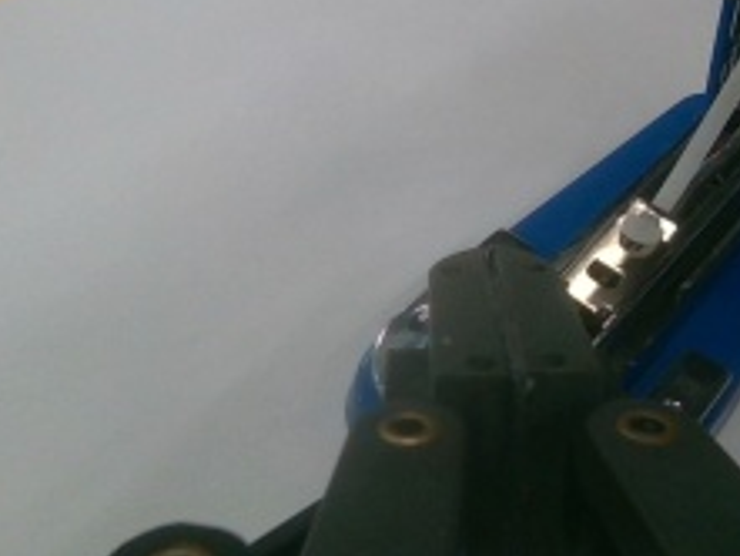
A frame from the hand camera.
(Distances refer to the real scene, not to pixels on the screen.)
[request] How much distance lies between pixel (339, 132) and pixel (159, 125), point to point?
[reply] 4.8 cm
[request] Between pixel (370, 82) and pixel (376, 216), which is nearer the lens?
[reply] Pixel (376, 216)
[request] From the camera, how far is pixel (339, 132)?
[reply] 19.3 cm
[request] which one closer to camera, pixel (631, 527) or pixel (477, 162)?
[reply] Pixel (631, 527)
